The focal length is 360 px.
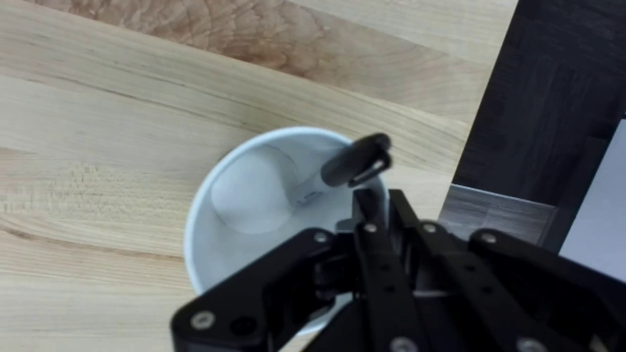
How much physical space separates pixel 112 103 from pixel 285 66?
109 mm

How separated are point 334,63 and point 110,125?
0.484 feet

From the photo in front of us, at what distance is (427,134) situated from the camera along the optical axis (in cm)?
27.0

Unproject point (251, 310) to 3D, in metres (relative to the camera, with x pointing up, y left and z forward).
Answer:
(-0.033, 0.016, 0.088)

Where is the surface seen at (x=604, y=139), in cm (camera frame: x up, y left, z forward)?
(14.7, -111.3, 137.9)

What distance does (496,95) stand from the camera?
1.237m

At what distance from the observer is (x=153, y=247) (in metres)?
0.250

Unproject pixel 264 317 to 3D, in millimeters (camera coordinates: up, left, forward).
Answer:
(-34, 12, 87)

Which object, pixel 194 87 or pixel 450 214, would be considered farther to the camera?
pixel 450 214

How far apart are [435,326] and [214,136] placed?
7.47 inches

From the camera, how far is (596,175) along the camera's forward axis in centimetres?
135.8

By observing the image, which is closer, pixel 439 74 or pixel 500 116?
pixel 439 74

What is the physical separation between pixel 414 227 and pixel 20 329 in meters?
0.280

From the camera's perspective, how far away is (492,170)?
132.0 centimetres

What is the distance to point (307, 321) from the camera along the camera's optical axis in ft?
0.378

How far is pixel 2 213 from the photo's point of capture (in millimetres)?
224

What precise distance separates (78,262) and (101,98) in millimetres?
113

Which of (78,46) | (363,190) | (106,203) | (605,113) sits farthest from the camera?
(605,113)

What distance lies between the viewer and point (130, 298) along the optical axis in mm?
258

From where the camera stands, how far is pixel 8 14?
195mm

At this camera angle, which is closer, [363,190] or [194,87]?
[363,190]

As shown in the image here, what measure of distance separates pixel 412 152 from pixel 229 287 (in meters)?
0.207

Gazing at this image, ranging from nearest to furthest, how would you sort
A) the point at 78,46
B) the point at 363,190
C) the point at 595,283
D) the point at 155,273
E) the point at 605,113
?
the point at 595,283 < the point at 363,190 < the point at 78,46 < the point at 155,273 < the point at 605,113
